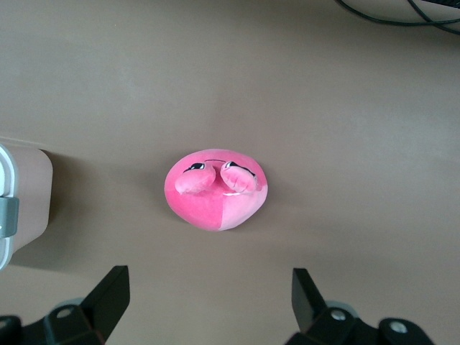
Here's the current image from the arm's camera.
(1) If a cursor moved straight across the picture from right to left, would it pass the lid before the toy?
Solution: No
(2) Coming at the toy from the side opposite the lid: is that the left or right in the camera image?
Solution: Right
